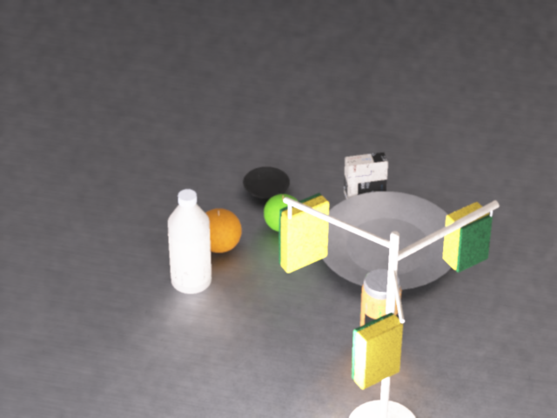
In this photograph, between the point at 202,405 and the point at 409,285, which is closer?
the point at 202,405

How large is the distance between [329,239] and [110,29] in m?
0.776

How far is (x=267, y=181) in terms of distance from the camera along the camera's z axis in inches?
121.91

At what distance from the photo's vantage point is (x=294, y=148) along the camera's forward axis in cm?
317.3

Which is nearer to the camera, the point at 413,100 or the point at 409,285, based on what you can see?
the point at 409,285

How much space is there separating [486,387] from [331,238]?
0.416m

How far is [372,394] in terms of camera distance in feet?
8.913

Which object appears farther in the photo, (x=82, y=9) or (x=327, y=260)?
(x=82, y=9)

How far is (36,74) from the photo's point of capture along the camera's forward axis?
334.2cm

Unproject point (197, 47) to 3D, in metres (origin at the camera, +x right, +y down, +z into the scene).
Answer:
(-0.164, -0.325, 3.408)

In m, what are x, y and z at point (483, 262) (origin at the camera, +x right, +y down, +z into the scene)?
(0.356, 0.093, 2.943)

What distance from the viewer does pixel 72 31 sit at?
135.76 inches

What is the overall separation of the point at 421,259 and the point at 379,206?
0.145 meters

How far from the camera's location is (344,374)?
274.9cm

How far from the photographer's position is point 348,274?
289.7 centimetres

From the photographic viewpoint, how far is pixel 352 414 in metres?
2.669

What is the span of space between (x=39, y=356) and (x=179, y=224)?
316mm
